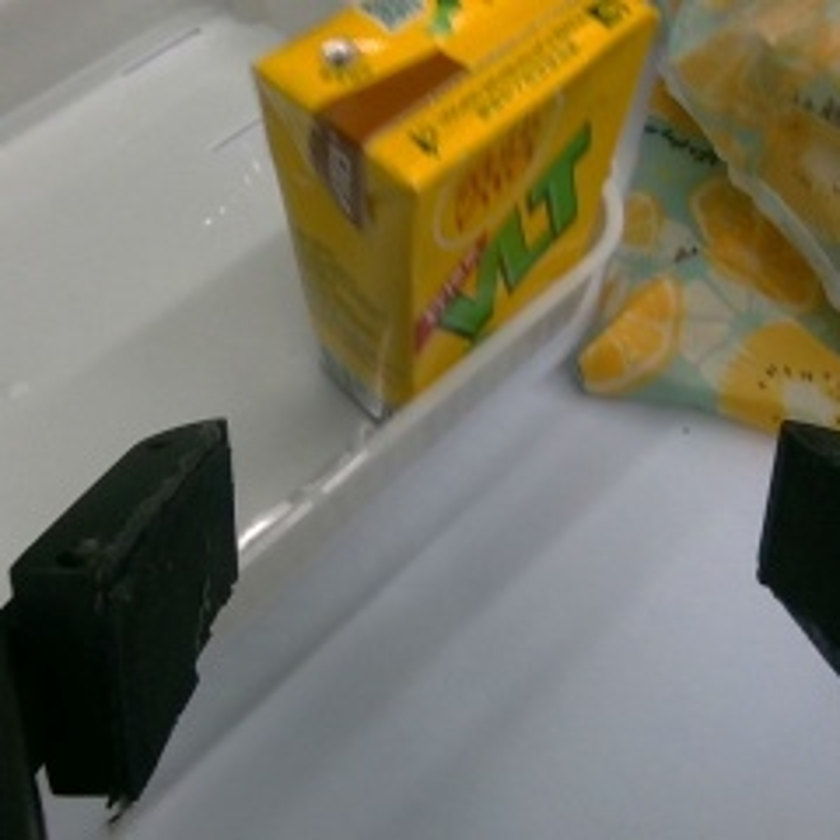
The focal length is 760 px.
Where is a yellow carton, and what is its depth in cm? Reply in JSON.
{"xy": [446, 103], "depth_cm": 12.6}
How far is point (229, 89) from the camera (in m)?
0.28
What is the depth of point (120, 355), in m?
0.23
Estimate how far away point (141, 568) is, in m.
0.07
